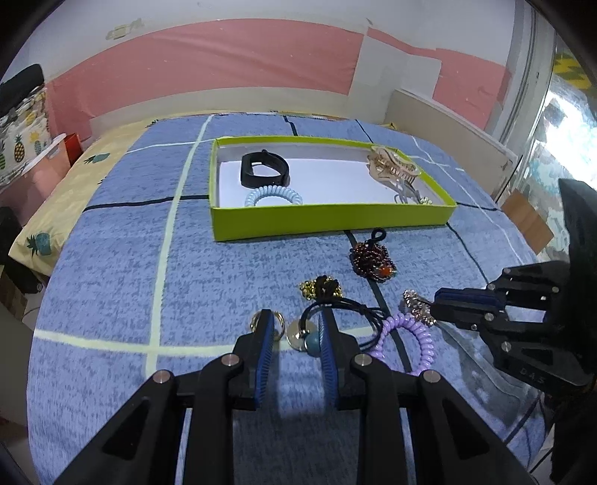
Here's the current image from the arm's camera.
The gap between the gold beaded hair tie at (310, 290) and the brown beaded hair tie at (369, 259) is 1.1in.
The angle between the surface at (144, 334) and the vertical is 90 deg.
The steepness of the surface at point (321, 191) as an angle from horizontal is 1 deg.
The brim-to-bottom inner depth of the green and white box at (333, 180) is 1.2in.
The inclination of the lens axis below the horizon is 45 deg.
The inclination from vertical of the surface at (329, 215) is 0 deg.
